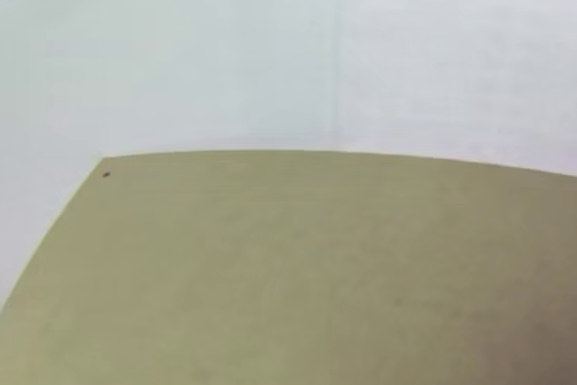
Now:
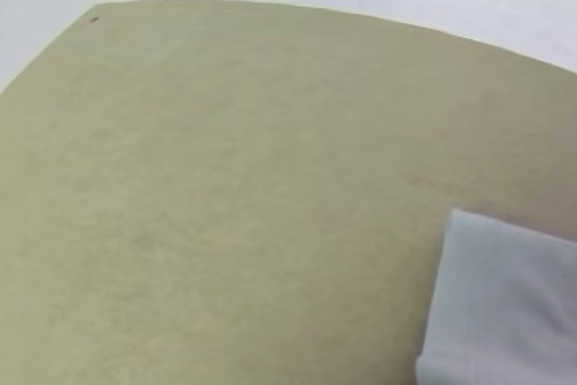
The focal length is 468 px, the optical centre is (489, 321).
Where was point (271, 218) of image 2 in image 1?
[295, 347]
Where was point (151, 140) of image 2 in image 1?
[186, 291]
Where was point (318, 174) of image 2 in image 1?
[324, 307]
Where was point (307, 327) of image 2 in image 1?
out of view
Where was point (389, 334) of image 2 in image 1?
out of view
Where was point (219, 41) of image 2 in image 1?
[222, 193]
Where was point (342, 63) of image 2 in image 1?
[327, 204]
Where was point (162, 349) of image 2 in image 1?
out of view
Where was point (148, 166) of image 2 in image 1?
[189, 313]
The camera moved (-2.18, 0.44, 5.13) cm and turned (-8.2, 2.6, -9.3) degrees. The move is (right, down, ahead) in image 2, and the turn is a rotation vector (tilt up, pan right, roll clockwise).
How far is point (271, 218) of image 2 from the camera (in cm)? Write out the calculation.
Match in image 1: (295, 347)
Lens distortion: too large to triangulate
Estimated depth ≈ 15.2 cm
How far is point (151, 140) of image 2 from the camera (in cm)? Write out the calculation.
Match in image 1: (186, 291)
Lens distortion: too large to triangulate
Estimated depth ≈ 15.0 cm
